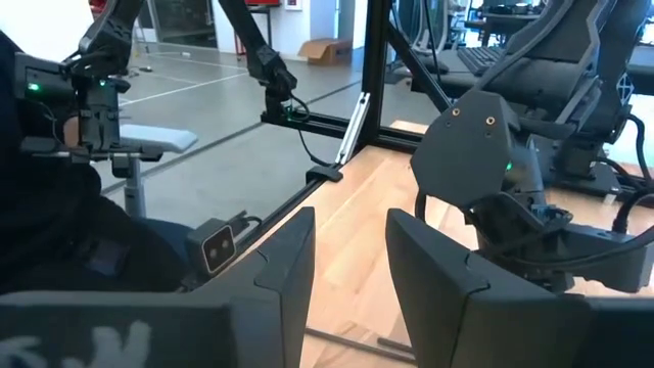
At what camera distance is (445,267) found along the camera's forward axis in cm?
6.8

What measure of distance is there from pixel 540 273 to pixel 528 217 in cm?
4.9

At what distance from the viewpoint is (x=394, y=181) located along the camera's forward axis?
56.3cm

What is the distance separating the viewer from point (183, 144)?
0.81 metres

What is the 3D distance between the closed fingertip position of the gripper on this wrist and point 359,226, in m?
0.35

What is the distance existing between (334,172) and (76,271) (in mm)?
541

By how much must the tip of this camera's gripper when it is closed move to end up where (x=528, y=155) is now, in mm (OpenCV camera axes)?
(138, -40, 128)

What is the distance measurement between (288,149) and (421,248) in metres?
2.50

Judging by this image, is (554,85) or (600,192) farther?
(600,192)

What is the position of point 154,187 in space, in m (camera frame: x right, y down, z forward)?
(-1.050, 0.012, 2.043)

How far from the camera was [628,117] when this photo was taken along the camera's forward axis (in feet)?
1.51

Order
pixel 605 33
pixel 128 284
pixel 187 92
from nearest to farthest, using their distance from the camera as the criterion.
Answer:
pixel 605 33 < pixel 128 284 < pixel 187 92

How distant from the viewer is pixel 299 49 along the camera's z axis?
16.931ft

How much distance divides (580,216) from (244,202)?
165.9 centimetres

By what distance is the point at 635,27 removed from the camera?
387 millimetres

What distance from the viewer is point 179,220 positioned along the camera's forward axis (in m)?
1.76

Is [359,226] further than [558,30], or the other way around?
[359,226]

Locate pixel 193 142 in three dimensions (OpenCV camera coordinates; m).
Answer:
(-0.328, -0.108, 0.829)

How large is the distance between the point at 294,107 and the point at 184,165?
1766mm

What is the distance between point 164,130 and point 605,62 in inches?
36.14

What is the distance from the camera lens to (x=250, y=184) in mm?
2083

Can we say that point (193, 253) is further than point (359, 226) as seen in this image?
No

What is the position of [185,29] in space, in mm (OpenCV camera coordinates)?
(-2276, -2568, 5390)

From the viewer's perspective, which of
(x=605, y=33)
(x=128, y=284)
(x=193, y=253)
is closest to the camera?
(x=193, y=253)

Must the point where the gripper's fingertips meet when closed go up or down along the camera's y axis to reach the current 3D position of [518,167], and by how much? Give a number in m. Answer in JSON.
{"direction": "up", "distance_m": 0.031}

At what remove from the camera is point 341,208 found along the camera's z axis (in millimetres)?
490

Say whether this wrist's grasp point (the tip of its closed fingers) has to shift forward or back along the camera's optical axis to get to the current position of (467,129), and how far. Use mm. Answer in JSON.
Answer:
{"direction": "forward", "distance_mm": 104}
